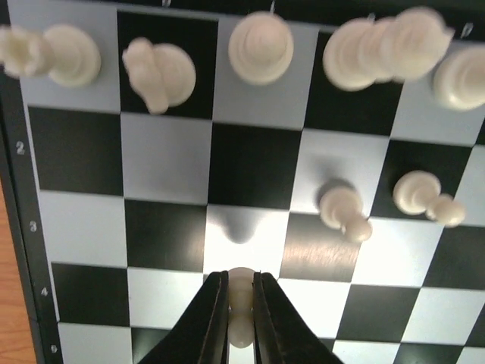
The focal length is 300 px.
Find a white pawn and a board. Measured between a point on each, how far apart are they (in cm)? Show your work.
White pawn: pixel (417, 196), depth ≈ 10.3 cm
Board: pixel (133, 204), depth ≈ 11.3 cm
Difference across the image ≈ 10.2 cm
Depth difference = 11.3 − 10.3 = 1.0 cm
Distance = √(difference across the image² + depth difference²) = √(10.2² + 1.0²) = 10.2 cm
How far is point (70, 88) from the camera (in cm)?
9.8
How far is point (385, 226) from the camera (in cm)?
11.7
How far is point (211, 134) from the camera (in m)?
0.104
